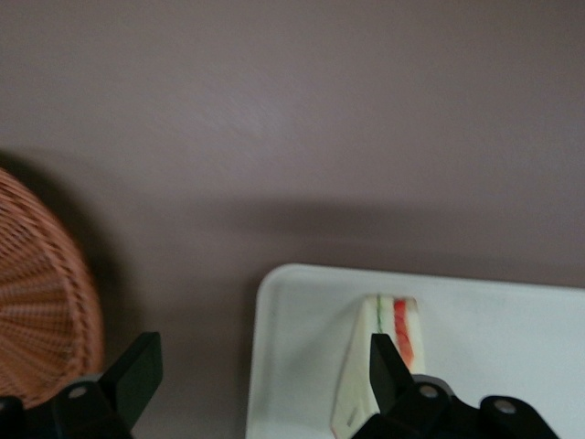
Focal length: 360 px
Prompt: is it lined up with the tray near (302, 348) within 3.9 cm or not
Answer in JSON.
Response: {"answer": false}

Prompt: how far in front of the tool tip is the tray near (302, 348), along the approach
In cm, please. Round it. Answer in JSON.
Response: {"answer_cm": 16}

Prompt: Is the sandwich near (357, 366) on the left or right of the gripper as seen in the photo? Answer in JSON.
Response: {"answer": "right"}

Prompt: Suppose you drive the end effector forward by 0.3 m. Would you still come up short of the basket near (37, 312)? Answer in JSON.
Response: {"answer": false}

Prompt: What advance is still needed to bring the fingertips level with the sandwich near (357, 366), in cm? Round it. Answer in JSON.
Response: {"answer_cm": 15}

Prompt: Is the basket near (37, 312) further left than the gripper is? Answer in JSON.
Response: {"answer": true}

